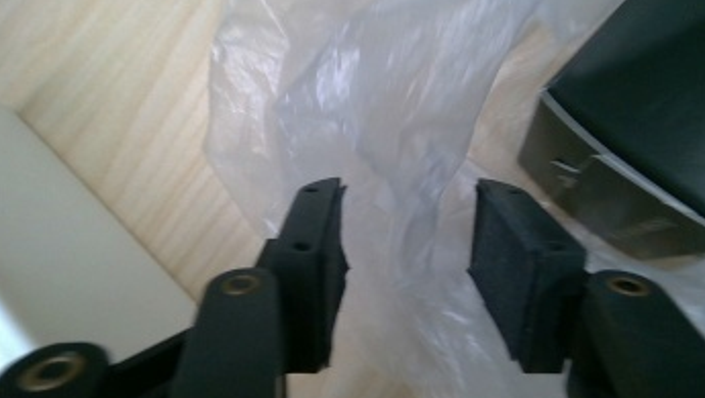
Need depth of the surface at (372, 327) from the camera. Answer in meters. Close to 0.137 m.
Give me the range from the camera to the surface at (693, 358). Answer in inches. Close to 2.1 in.
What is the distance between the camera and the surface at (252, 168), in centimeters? I'd say 16.3 cm.
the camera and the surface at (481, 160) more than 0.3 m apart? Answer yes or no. no
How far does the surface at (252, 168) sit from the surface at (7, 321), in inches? Roughly 3.6 in in a straight line.
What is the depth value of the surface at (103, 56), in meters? Its depth is about 0.189 m.
